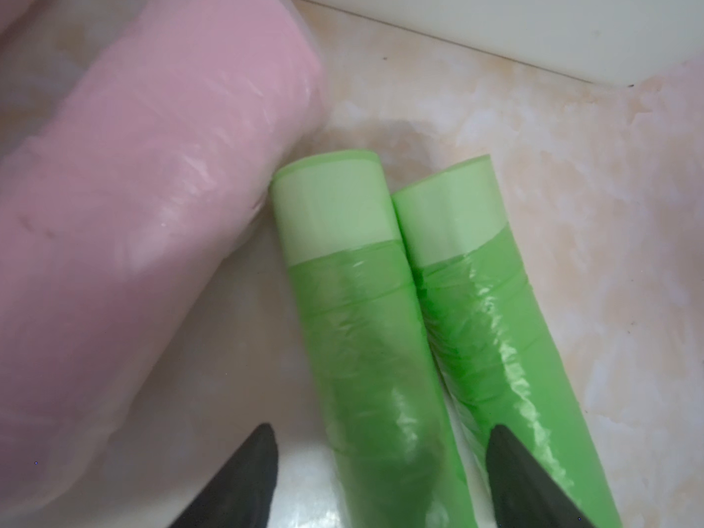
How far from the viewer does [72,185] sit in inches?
3.10

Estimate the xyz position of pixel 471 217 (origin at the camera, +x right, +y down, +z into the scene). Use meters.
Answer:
(0.040, -0.015, 0.107)

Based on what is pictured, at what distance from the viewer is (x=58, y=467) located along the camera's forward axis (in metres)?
0.084

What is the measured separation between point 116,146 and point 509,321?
0.389 feet

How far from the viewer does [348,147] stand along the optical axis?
14.0 cm

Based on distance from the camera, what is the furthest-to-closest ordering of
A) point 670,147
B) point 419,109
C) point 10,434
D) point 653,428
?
point 670,147 > point 653,428 > point 419,109 > point 10,434

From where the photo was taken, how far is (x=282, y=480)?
0.125 m

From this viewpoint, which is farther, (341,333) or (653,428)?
(653,428)

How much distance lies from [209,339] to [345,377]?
0.054 metres

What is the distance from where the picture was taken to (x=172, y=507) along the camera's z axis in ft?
0.382

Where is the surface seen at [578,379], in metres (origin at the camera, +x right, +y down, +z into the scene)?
(0.117, 0.055, 0.162)

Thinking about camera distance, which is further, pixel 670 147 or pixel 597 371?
pixel 670 147

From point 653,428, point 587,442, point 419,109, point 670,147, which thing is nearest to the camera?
point 587,442

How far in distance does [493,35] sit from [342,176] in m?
0.107

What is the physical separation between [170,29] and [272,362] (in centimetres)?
9.9

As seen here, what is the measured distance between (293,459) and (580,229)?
0.174 metres

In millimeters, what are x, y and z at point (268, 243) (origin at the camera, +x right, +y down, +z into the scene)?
(-31, -8, 130)

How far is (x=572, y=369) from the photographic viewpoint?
161mm

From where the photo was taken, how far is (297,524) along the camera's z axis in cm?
12.5

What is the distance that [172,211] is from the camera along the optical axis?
0.085m

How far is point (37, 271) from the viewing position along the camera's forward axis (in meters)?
0.076

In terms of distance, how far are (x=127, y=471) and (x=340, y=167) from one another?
11.2 centimetres

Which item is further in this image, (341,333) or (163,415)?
(163,415)
